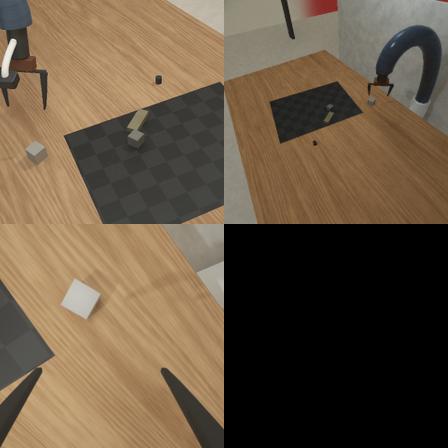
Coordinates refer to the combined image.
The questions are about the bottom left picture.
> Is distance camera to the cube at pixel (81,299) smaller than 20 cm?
yes
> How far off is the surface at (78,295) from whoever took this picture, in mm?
166 mm
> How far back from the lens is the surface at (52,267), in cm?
18.9 cm
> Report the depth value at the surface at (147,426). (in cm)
23.5 cm
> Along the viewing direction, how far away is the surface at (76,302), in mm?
167 mm
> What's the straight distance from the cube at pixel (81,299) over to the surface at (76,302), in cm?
0.6 cm
